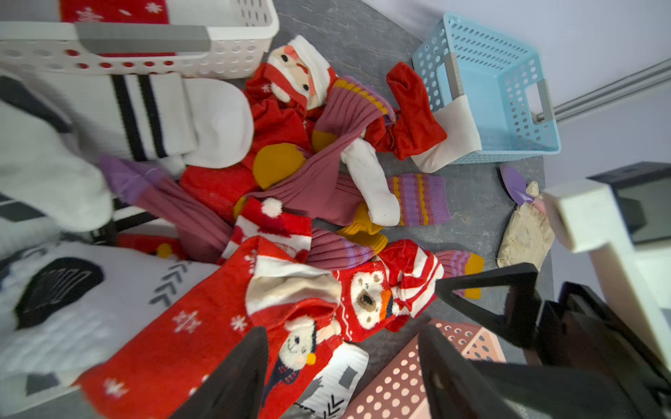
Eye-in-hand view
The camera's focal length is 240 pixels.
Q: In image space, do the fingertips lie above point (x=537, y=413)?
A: Yes
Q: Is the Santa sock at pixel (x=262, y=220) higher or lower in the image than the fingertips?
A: Higher
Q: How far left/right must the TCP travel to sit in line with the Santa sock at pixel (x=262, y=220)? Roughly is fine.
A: Left by 8 cm
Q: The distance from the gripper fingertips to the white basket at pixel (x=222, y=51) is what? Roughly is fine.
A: 24 cm
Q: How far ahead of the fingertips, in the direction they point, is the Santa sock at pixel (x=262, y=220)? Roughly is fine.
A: 14 cm
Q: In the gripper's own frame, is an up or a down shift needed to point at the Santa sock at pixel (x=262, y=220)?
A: Down
